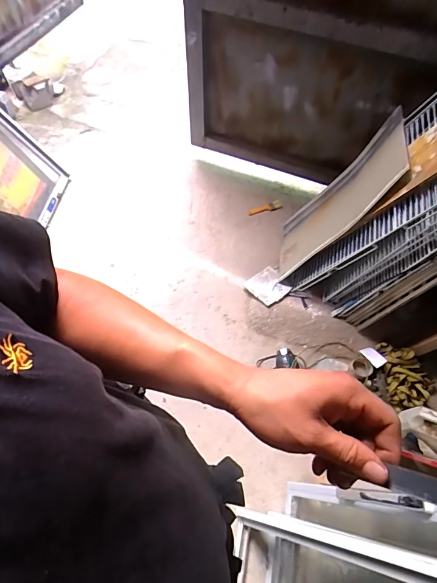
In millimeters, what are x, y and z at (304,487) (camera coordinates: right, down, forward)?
(267, 606, 1143)

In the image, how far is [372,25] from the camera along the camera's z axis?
1.172 meters

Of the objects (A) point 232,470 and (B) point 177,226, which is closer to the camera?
(A) point 232,470

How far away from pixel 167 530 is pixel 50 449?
11.3 centimetres

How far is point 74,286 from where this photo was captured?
1.201ft

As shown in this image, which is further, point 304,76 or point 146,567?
point 304,76

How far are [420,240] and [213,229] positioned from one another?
866mm

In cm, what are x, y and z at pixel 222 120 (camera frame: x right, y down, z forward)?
(1.8, -78.1, 169.0)

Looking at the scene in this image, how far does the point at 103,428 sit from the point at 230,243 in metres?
1.463

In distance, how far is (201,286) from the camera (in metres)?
1.572

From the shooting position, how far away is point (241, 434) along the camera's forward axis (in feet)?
4.381

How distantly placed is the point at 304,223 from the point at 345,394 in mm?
1373

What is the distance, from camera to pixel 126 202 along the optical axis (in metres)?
1.939

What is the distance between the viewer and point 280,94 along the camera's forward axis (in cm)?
151.4

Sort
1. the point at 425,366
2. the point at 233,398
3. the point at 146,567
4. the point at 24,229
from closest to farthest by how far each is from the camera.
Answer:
the point at 146,567 < the point at 233,398 < the point at 24,229 < the point at 425,366

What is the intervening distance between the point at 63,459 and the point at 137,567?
0.080 m

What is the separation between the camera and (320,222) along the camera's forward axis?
1.484m

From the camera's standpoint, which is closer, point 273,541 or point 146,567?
point 146,567

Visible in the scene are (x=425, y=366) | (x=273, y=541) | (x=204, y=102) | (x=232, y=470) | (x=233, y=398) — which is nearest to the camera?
(x=233, y=398)

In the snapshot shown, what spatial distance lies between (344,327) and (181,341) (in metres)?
1.237

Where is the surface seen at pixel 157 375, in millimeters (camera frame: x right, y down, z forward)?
(-56, 77, 336)

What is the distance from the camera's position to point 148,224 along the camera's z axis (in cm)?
181.7

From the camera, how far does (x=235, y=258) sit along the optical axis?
161.7 cm
